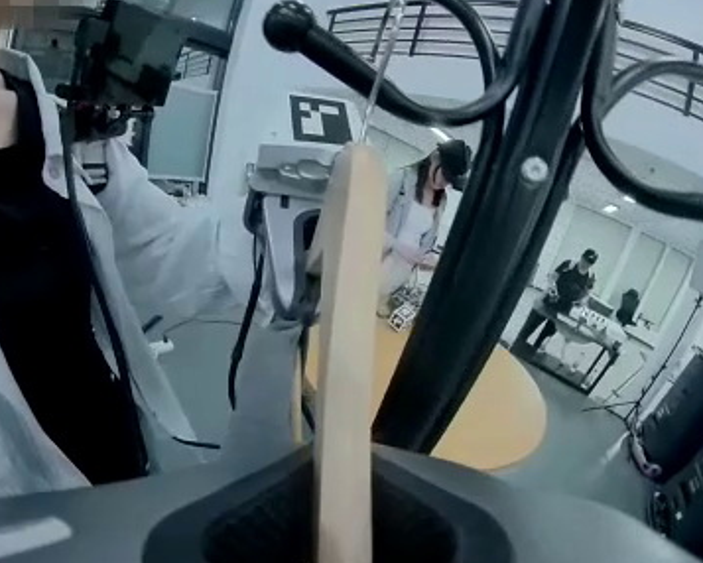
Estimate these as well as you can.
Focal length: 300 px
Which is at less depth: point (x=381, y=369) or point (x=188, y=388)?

Should be point (x=381, y=369).

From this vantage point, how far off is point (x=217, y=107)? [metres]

It's about 3.87 m away.

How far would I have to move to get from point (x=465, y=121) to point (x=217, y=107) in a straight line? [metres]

Just about 4.95 m.

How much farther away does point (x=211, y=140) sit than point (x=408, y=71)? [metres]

About 0.57 m further away.

